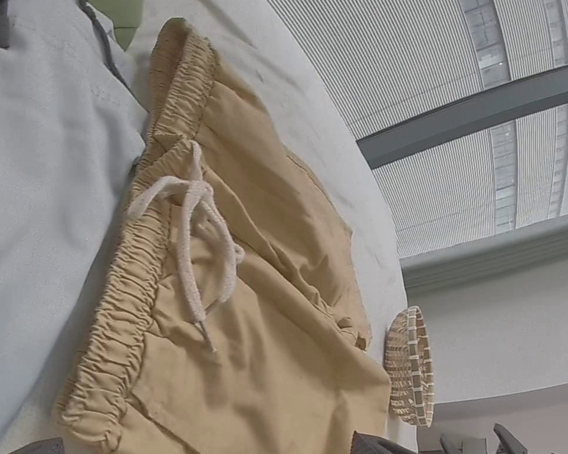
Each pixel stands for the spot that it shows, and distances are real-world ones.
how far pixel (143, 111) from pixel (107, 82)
1.4 in.

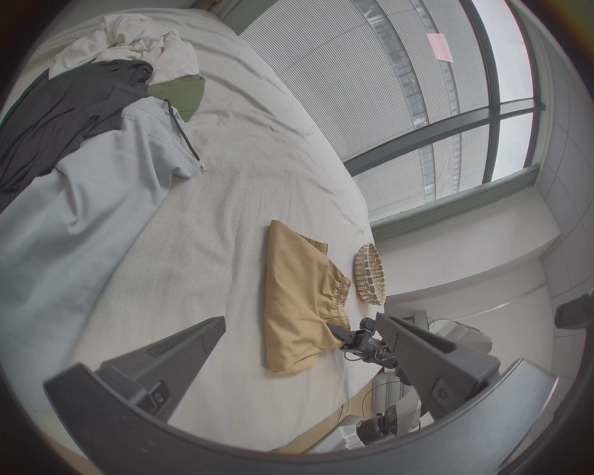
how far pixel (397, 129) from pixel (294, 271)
59.5 in.

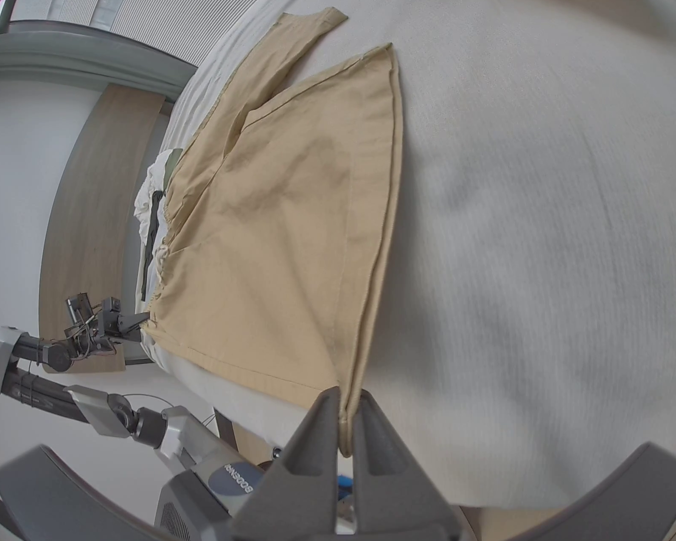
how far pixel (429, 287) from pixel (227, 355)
7.6 in.

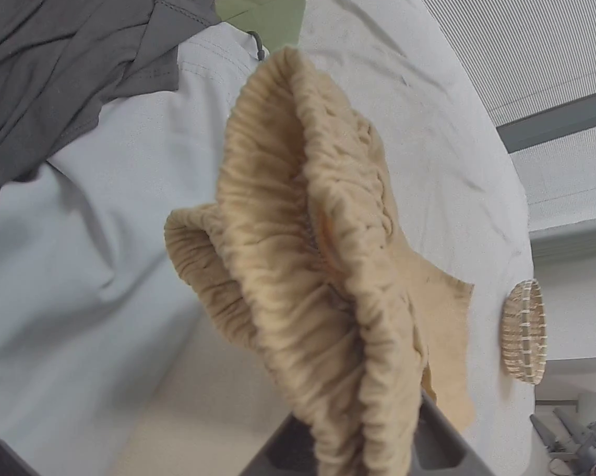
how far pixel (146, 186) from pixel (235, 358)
4.9 in.

